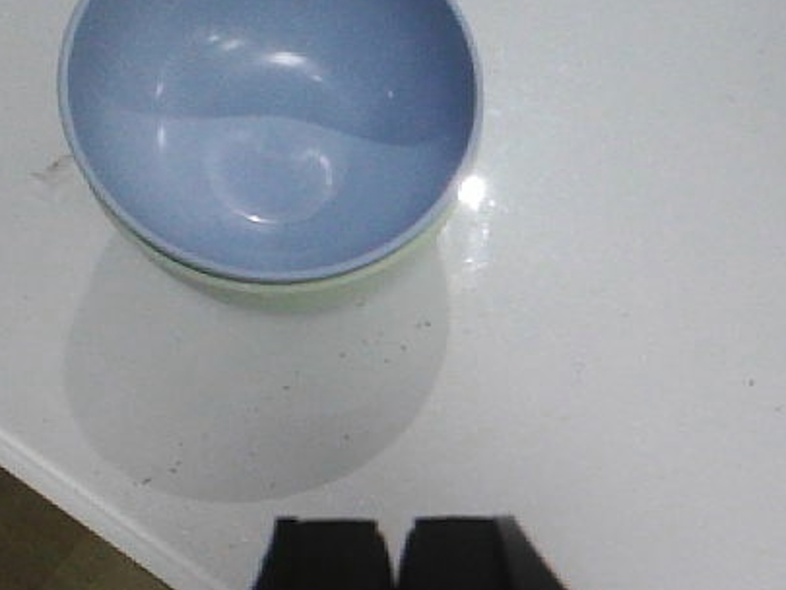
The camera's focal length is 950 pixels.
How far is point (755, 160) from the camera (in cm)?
39.2
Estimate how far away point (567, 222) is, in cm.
37.8
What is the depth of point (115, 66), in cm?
32.6
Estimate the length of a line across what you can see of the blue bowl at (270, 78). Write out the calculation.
Actual size: about 13.4 cm
Edge pixels: (61, 94), (478, 94)
Apparent size = 478 - 61 = 417 px
